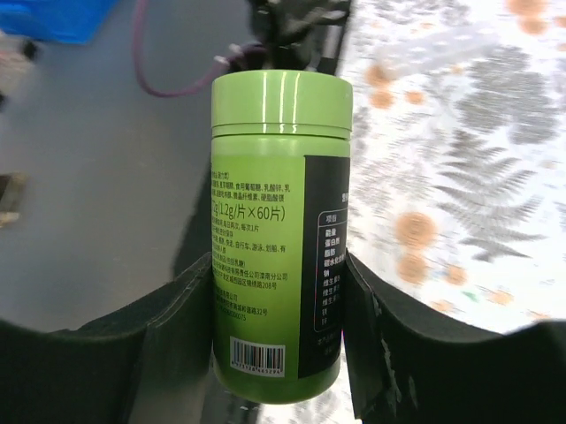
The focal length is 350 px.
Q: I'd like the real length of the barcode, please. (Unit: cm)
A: 1.8
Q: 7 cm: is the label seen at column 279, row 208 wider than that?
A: Nope
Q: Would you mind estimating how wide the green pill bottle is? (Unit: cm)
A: 4.5
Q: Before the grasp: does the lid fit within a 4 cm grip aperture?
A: Yep
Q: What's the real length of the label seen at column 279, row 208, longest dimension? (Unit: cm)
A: 7.0
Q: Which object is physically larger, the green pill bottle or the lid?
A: green pill bottle
